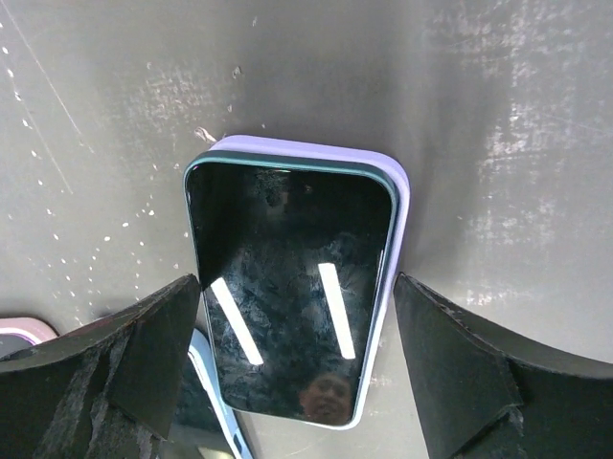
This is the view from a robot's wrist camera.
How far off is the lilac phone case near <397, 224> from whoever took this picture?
12.1 cm.
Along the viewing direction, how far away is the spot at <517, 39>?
10.4 cm.
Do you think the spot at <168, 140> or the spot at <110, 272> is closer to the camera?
The spot at <168, 140>.
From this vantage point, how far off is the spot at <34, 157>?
16.3 cm.
